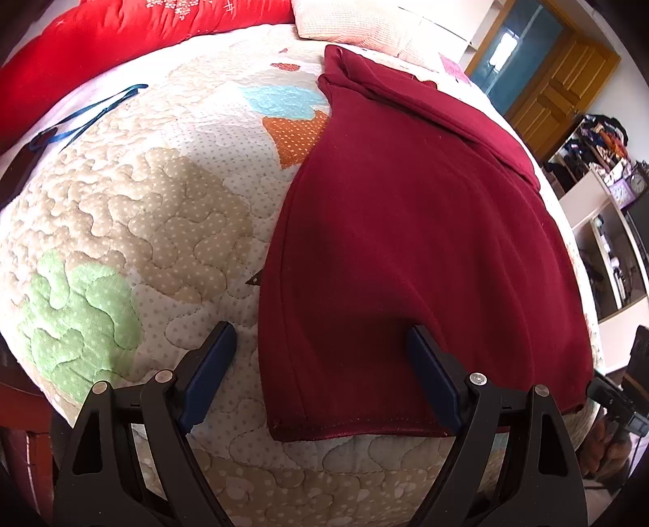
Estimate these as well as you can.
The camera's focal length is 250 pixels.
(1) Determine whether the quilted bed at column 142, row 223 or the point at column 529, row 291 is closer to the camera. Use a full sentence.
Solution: Checking the quilted bed at column 142, row 223 against the point at column 529, row 291, the one with less depth is the quilted bed at column 142, row 223.
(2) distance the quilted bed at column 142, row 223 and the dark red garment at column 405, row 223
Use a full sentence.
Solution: The distance from the quilted bed at column 142, row 223 to the dark red garment at column 405, row 223 is 0.154 meters.
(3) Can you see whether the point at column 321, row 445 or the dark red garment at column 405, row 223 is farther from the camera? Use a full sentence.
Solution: Between the point at column 321, row 445 and the dark red garment at column 405, row 223, the one lying at greater depth is the dark red garment at column 405, row 223.
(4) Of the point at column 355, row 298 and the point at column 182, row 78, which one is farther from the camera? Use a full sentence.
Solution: Of the point at column 182, row 78 and the point at column 355, row 298, the one sitting further away is the point at column 182, row 78.
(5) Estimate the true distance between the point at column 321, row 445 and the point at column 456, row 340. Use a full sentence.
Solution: The point at column 321, row 445 and the point at column 456, row 340 sit about 0.092 meters from each other.
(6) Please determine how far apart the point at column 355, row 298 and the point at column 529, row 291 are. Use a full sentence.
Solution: The estimated distance from the point at column 529, row 291 to the point at column 355, row 298 is 0.161 meters.
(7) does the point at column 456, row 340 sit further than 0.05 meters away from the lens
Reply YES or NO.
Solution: YES
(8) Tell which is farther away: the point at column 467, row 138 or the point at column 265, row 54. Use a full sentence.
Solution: In this photo, of the point at column 467, row 138 and the point at column 265, row 54, the more distant one is the point at column 265, row 54.
